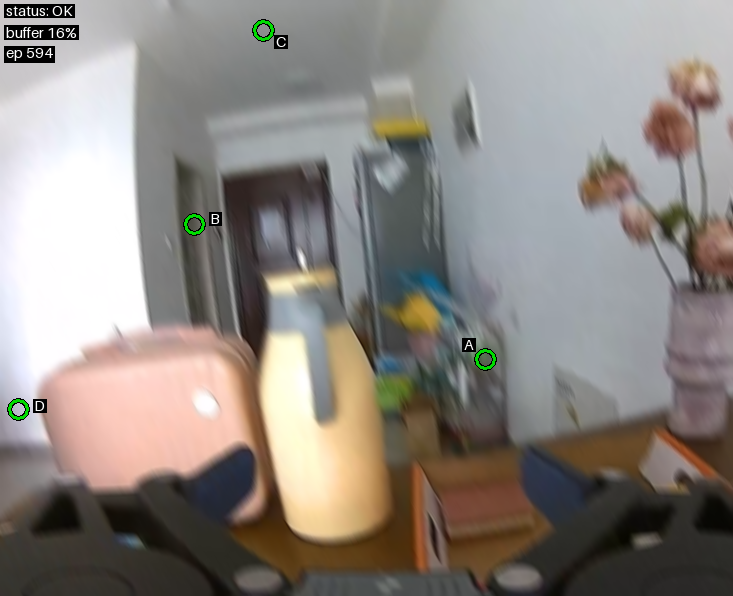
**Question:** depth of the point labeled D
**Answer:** 247 cm

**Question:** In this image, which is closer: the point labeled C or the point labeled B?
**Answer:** The point labeled C

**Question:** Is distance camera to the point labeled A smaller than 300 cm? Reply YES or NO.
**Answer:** YES

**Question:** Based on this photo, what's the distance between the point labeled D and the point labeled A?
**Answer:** 321 cm

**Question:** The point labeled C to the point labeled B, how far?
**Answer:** 199 cm

